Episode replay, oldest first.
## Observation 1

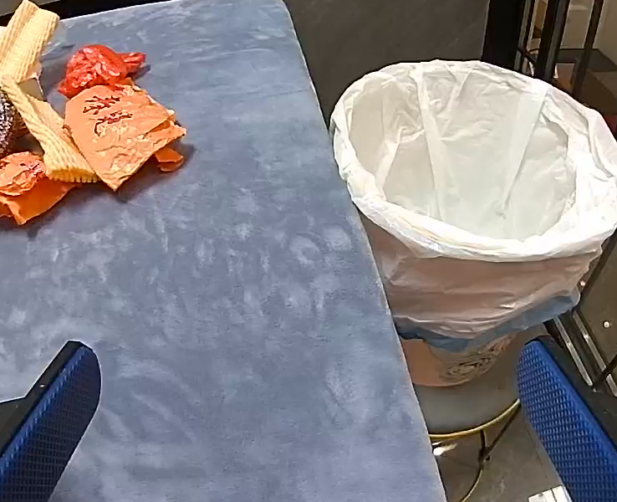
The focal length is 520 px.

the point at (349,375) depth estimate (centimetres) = 27.3
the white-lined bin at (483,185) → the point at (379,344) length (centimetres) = 33.5
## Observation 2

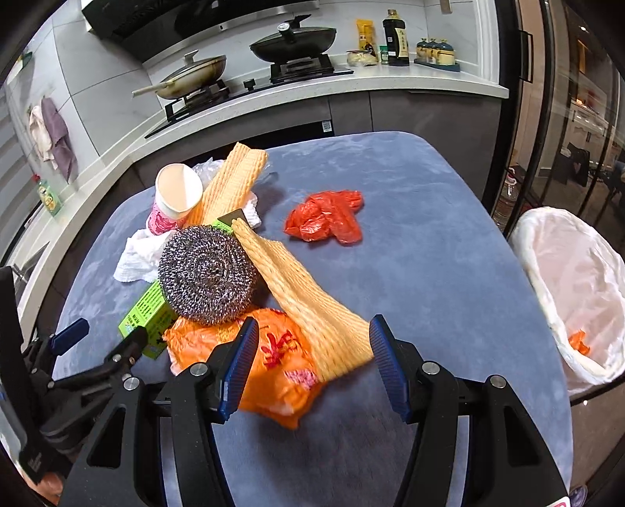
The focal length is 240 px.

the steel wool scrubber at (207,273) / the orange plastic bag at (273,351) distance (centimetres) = 7.3
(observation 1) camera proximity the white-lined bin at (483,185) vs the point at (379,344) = point at (379,344)
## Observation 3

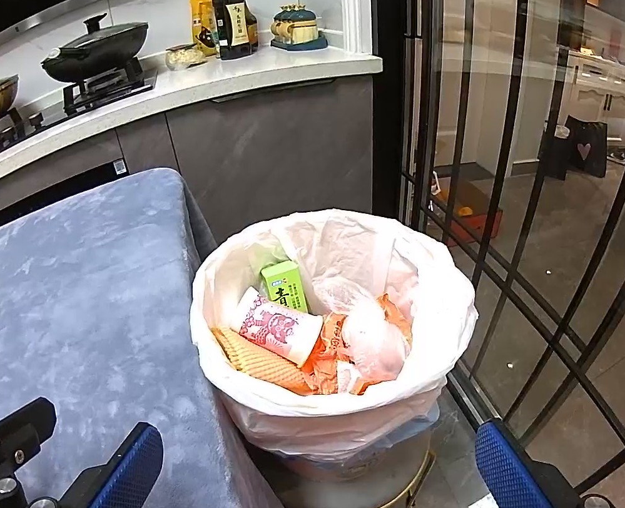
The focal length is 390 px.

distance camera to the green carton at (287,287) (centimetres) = 43.6
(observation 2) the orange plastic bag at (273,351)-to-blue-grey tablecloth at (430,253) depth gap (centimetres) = 5.9
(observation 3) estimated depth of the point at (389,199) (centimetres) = 116.6
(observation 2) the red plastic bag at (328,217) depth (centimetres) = 21.6
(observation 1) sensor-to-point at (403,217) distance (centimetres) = 34.2
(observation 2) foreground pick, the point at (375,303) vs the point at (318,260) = point at (375,303)
